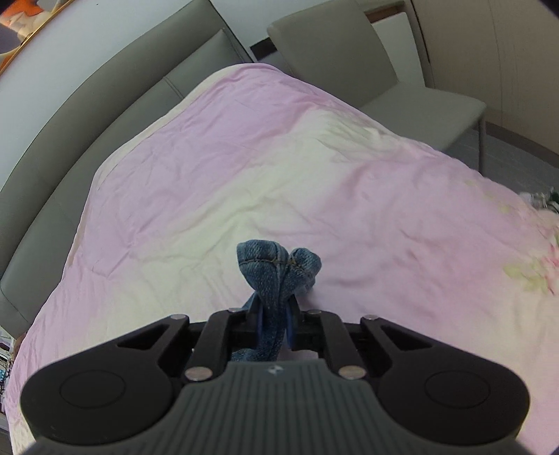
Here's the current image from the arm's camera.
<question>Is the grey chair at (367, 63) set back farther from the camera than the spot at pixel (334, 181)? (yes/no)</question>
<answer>Yes.</answer>
